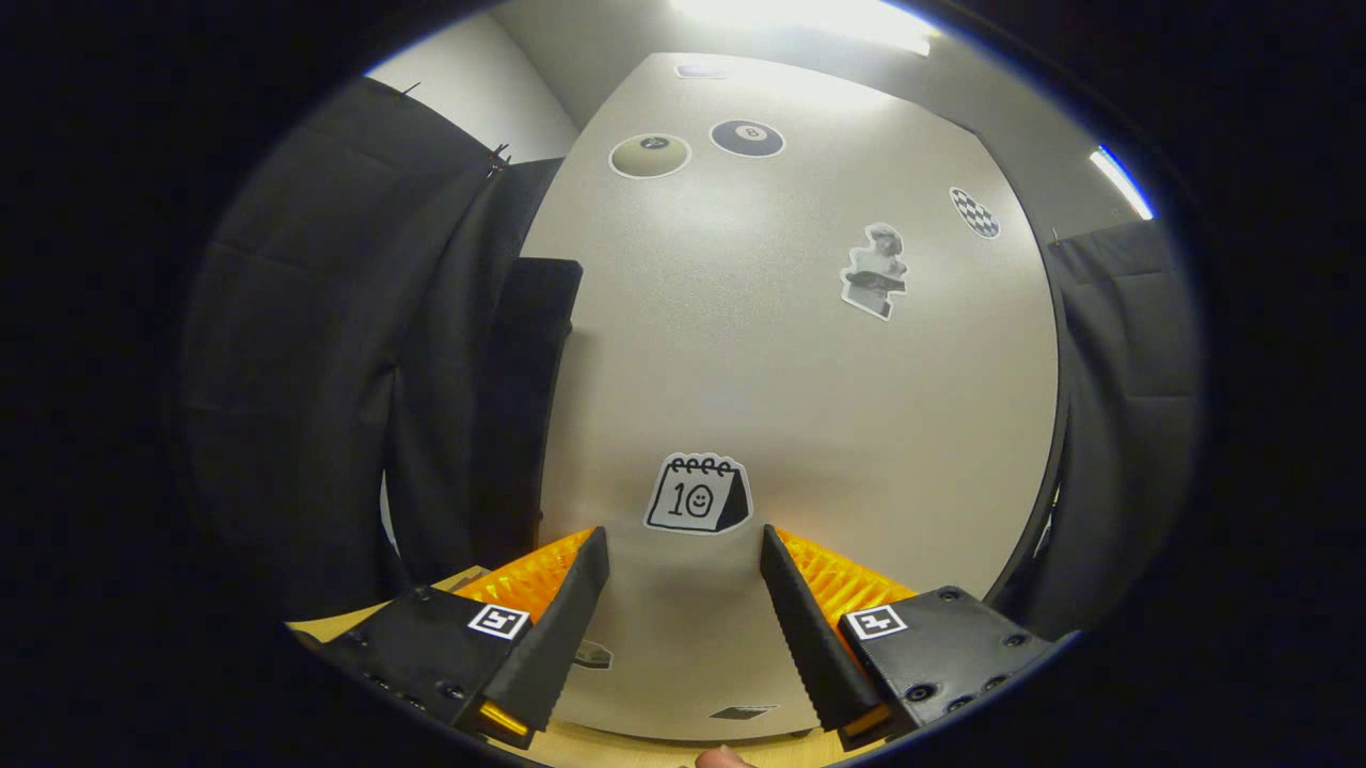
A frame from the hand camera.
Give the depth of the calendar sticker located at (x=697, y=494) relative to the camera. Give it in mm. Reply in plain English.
The camera is separated from the calendar sticker located at (x=697, y=494) by 145 millimeters.

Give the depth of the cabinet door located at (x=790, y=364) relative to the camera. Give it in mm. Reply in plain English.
The camera is separated from the cabinet door located at (x=790, y=364) by 149 millimeters.

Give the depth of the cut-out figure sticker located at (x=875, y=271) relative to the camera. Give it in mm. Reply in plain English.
The camera is separated from the cut-out figure sticker located at (x=875, y=271) by 152 millimeters.

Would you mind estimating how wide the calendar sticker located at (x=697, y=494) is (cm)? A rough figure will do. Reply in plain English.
To grasp the calendar sticker located at (x=697, y=494), the gripper must open about 4 centimeters.

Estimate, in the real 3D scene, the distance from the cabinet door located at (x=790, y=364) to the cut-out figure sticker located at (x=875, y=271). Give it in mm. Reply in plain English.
Taking depth into account, the cabinet door located at (x=790, y=364) and the cut-out figure sticker located at (x=875, y=271) are 81 millimeters apart.

